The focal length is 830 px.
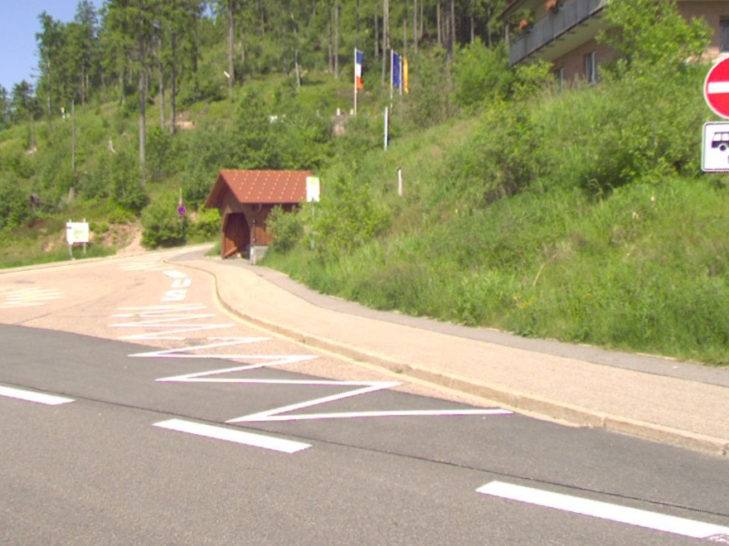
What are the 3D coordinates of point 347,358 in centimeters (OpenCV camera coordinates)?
(-23, 105, 1062)

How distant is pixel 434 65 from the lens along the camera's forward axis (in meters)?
49.3

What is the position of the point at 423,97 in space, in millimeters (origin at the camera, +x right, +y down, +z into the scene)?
(3372, -10008, 48620)

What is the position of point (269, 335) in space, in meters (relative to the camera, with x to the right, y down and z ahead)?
(-1.53, 0.96, 13.10)

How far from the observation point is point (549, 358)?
371 inches

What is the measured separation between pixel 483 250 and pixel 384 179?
20.0 m

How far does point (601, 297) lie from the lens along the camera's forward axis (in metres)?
11.1

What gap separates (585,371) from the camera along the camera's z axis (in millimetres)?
8626

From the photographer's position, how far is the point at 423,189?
2491cm

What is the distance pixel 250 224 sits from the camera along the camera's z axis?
3726 cm

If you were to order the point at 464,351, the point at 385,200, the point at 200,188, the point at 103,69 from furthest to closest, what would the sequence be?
the point at 103,69 → the point at 200,188 → the point at 385,200 → the point at 464,351

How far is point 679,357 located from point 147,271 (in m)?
32.7

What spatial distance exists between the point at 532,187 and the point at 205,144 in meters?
42.6

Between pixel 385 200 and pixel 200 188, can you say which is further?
pixel 200 188

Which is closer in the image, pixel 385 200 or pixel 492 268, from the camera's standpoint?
pixel 492 268

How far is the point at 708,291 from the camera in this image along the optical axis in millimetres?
9887

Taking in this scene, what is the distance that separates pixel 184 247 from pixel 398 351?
46483mm

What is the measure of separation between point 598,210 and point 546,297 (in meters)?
4.02

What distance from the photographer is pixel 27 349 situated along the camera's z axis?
39.3 ft

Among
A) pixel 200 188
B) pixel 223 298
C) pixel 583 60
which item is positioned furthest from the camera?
pixel 200 188

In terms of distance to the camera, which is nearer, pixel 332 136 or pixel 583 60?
pixel 583 60

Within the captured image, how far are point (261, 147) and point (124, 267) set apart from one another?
20.3m

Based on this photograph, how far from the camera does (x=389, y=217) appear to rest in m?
23.6
